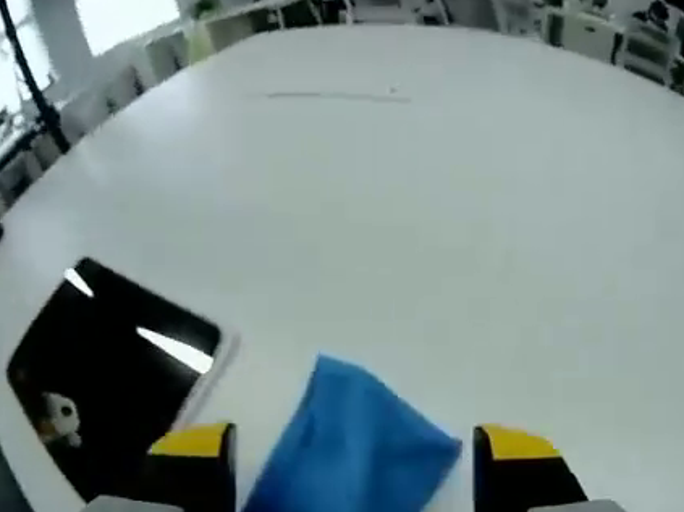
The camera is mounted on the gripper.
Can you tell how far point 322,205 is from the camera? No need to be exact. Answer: Roughly 29 centimetres.
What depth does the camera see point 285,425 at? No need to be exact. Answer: Roughly 17 centimetres.
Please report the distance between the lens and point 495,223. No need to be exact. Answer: Roughly 26 centimetres.
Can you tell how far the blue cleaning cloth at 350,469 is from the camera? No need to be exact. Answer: Roughly 13 centimetres.
